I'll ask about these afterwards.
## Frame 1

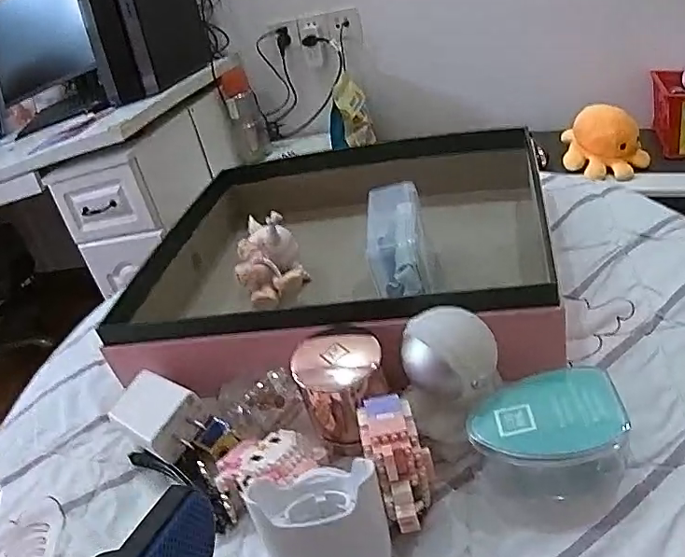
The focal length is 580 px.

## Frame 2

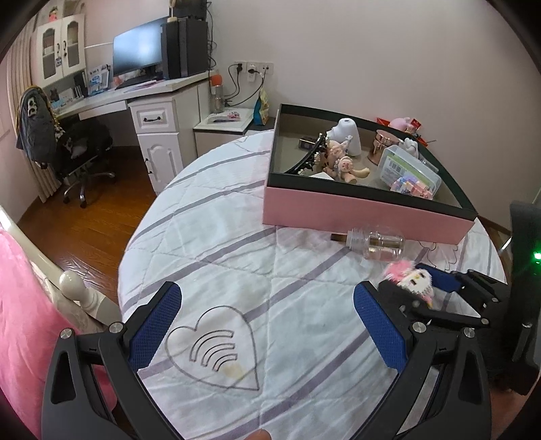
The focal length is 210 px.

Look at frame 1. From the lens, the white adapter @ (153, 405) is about 30.2 cm away.
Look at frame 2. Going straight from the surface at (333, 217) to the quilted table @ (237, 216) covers 9.4 cm.
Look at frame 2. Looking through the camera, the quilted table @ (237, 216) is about 20.5 cm away.
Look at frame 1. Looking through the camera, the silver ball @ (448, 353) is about 24.3 cm away.
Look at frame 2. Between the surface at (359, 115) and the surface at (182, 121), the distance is 108.1 cm.
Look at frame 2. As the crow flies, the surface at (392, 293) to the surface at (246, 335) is 11.2 cm.
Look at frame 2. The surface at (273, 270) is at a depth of 16.7 cm.
